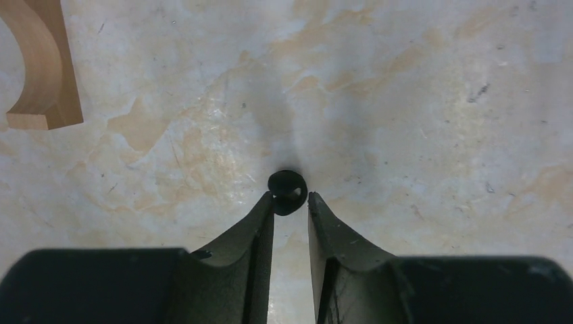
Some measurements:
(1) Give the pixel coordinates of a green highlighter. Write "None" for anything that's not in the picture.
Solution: None
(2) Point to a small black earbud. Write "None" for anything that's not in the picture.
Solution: column 287, row 192
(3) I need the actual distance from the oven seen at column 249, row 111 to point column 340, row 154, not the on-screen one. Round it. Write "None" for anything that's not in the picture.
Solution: None
